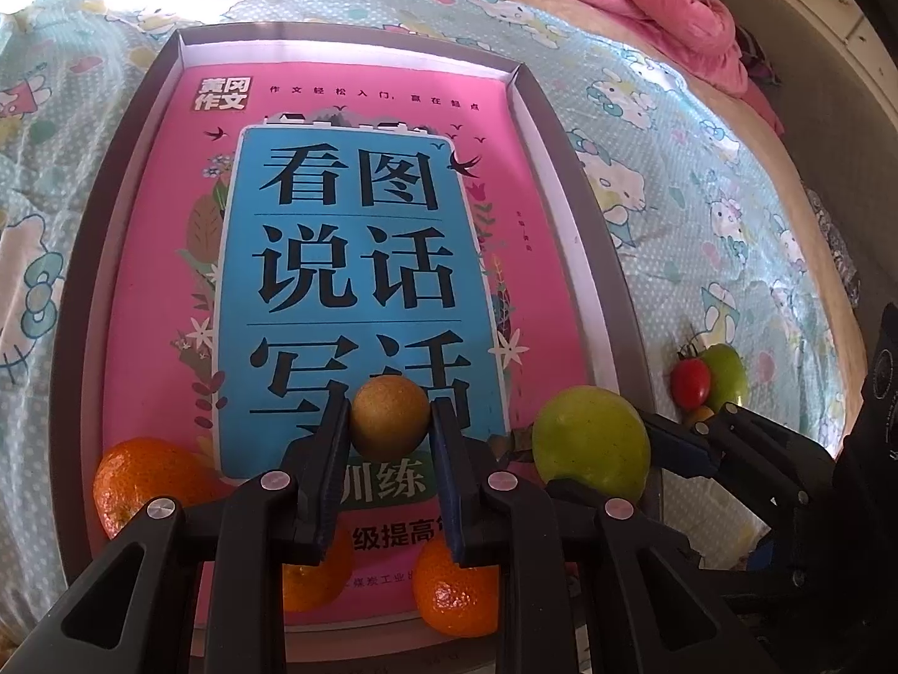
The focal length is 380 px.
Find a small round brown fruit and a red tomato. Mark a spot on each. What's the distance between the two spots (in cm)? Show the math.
Small round brown fruit: pixel (389, 423), depth: about 10.7 cm
Red tomato: pixel (689, 378), depth: about 17.7 cm
Offset in the image plane: about 17.8 cm
Depth offset = 17.7 - 10.7 = 7.0 cm
Total distance = sqrt(offset in the image plane^2 + depth offset^2) = sqrt(17.8^2 + 7.0^2) = 19.1 cm
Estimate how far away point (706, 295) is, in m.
0.228
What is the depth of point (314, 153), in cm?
17.4
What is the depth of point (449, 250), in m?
0.170
